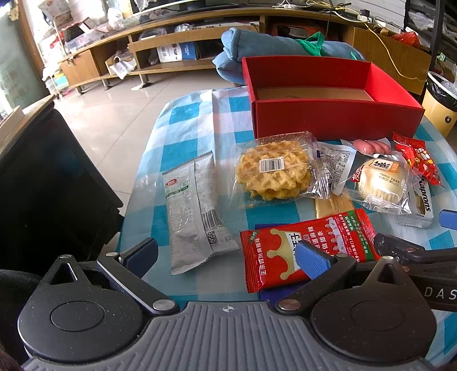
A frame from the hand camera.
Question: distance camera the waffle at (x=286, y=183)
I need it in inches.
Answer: About 8.3 in.

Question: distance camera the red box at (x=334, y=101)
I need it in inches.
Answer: About 8.8 in.

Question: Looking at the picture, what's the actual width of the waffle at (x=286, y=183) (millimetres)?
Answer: About 78 mm.

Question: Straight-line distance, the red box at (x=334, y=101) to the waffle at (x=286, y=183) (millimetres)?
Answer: About 127 mm.

